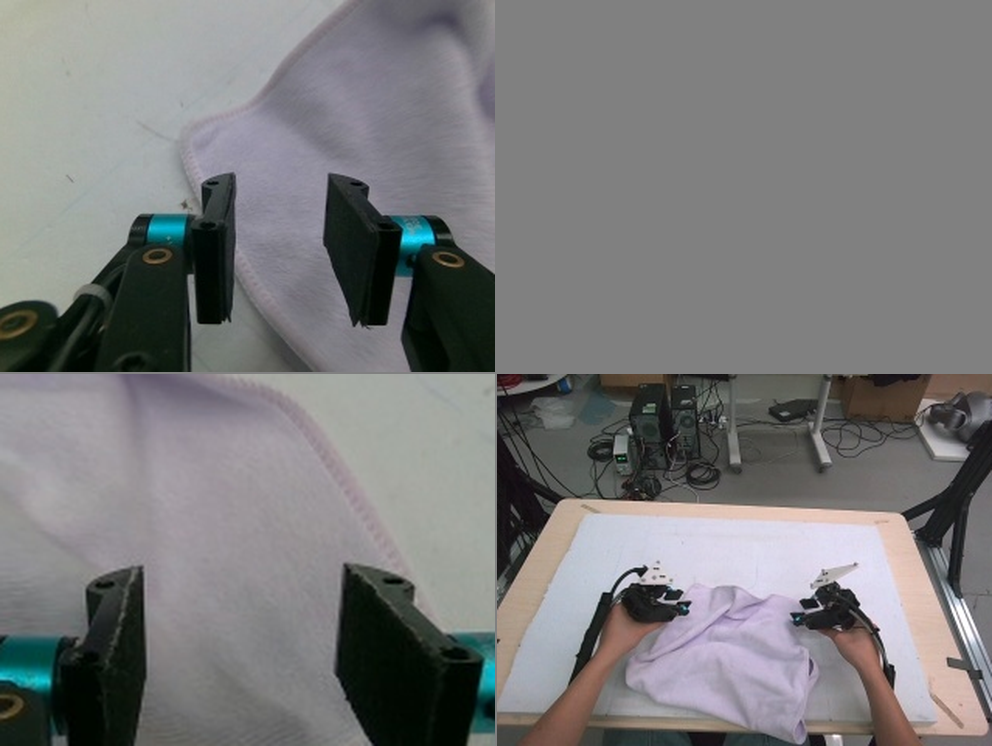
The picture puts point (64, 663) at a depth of 7.1 cm.
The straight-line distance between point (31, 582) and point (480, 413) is 13.1 cm.
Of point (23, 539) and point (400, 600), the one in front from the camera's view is point (400, 600).
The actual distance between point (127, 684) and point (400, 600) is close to 4.4 cm.
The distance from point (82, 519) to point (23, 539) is 1.6 cm.
